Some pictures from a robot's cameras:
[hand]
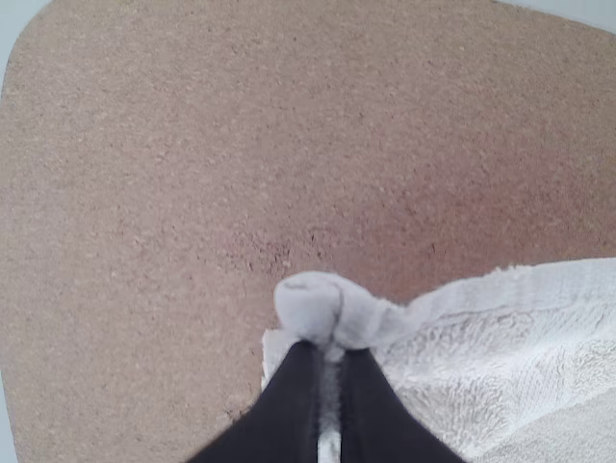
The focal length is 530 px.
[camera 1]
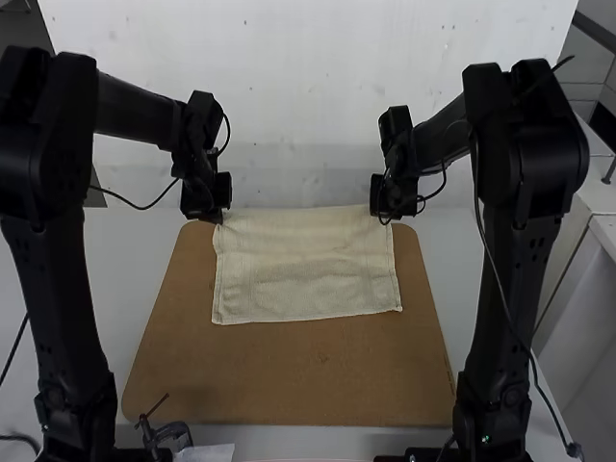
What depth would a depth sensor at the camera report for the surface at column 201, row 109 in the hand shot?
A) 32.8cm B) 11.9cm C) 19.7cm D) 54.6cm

C) 19.7cm

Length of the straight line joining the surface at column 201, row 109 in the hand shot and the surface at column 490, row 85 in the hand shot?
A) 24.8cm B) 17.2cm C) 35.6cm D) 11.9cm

D) 11.9cm

